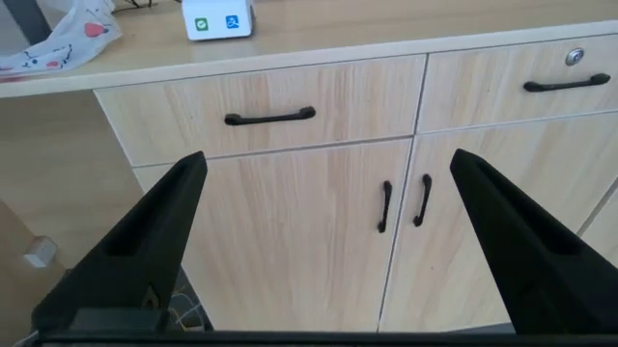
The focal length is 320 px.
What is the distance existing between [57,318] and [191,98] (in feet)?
1.319

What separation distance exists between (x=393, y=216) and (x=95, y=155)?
3.138ft

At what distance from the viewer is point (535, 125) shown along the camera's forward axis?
0.537 m

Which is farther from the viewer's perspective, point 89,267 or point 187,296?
point 187,296

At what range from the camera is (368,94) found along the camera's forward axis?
17.96 inches

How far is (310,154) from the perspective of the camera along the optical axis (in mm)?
510

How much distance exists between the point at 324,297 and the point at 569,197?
0.600 m

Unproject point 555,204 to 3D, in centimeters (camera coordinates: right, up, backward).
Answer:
(54.5, -6.7, -69.0)

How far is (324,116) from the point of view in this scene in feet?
1.535

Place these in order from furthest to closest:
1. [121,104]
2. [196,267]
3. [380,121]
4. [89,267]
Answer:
1. [196,267]
2. [380,121]
3. [121,104]
4. [89,267]

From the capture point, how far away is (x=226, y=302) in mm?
764

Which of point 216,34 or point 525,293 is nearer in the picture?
point 525,293

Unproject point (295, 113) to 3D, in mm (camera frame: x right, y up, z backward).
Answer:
(-16, 87, -453)

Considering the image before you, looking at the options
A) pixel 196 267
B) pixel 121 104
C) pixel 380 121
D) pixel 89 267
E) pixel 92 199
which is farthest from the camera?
pixel 92 199

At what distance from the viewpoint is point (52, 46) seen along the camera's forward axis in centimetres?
40.2

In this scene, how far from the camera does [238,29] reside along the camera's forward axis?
454 millimetres

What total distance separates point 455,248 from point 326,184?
39.8 cm

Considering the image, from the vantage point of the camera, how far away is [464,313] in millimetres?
986

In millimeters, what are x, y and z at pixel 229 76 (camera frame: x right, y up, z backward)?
(-101, 127, -411)

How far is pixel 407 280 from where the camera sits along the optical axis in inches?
31.80

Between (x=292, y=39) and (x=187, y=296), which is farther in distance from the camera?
(x=187, y=296)

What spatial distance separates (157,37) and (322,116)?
0.279 meters

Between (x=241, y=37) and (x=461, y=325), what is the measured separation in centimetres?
104.9
